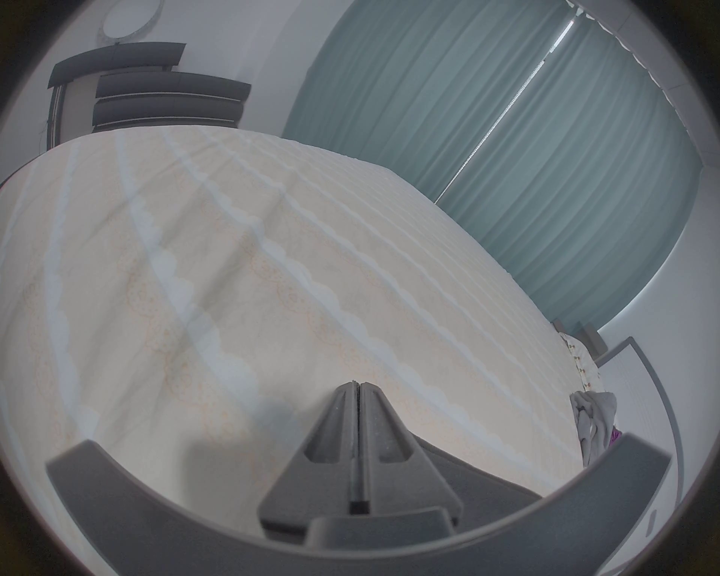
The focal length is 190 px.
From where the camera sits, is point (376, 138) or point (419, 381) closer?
point (419, 381)

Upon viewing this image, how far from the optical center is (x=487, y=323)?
0.884 ft

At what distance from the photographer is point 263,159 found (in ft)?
0.838

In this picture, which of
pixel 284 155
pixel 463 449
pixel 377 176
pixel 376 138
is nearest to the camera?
pixel 463 449

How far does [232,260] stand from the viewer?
0.117 meters

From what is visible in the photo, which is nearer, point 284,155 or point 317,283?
point 317,283

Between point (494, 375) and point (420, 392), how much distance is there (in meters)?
0.135

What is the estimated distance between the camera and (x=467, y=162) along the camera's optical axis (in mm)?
1011

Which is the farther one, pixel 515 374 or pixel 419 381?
pixel 515 374

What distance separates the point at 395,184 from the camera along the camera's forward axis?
0.684 metres

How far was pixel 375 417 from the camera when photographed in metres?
0.067

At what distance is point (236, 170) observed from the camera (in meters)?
0.197

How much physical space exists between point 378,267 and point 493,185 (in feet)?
4.315

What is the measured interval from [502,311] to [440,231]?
270 mm

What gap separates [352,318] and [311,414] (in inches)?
2.81

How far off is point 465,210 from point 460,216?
0.053m

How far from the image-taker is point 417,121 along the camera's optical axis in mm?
1017

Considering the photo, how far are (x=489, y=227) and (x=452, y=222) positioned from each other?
56.0 centimetres

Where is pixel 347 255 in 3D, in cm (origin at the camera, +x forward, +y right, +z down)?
(18.9, -1.1, -3.1)

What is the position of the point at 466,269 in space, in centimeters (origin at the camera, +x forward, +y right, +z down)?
(39.3, 23.4, -4.1)

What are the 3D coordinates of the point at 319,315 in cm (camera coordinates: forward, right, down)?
(12.8, -2.6, 1.8)

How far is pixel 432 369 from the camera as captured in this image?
0.147 metres

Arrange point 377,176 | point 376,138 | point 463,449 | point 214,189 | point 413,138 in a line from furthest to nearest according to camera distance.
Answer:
point 376,138 → point 413,138 → point 377,176 → point 214,189 → point 463,449
